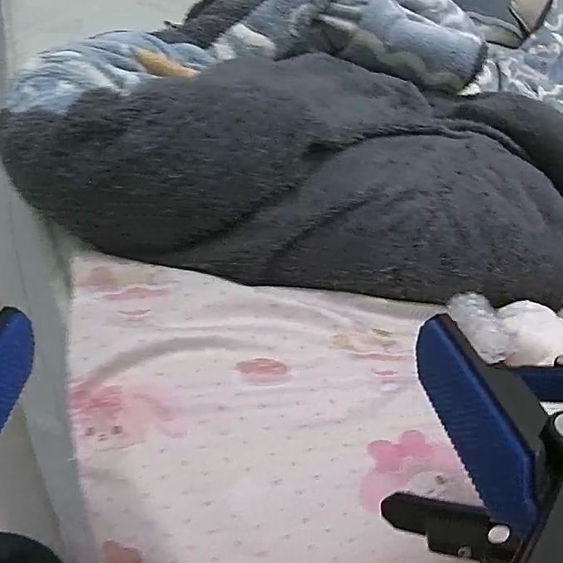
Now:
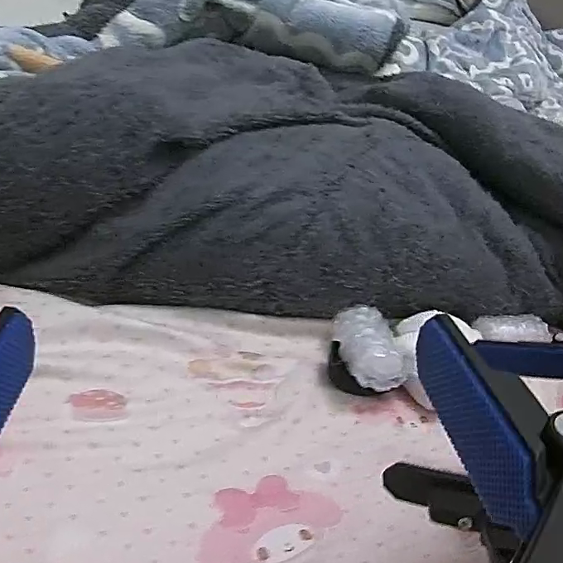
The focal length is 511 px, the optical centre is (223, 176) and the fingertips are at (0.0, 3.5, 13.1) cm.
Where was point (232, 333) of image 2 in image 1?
[363, 313]
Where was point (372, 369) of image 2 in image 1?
[486, 343]
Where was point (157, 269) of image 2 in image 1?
[308, 254]
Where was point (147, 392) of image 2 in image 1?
[304, 360]
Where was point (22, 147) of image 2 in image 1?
[199, 140]
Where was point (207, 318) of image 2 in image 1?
[343, 300]
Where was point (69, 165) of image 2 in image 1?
[241, 158]
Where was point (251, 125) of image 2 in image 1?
[374, 133]
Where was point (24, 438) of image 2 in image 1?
[198, 401]
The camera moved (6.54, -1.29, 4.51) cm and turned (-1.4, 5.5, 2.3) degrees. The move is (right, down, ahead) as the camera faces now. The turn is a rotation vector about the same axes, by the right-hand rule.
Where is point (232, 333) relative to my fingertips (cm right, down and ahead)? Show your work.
In image 1: (363, 313)
Lens distortion: too large to triangulate
Depth ≈ 30.9 cm
Right of the camera ≈ 0.6 cm
Down from the camera ≈ 9.8 cm
Offset = (right, down, depth) − fingertips = (0.6, 9.8, 30.9) − (0.0, 3.5, 13.1) = (0.6, 6.3, 17.8) cm
Would the fingertips close on that exact spot? no
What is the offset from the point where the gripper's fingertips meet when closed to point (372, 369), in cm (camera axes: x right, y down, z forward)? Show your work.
In image 1: (486, 343)
Lens distortion: too large to triangulate
Depth ≈ 26.8 cm
Right of the camera ≈ 8.5 cm
Down from the camera ≈ 11.0 cm
Offset = (right, down, depth) − fingertips = (8.5, 11.0, 26.8) − (0.0, 3.5, 13.1) = (8.5, 7.5, 13.7) cm
Would the fingertips close on that exact spot? no
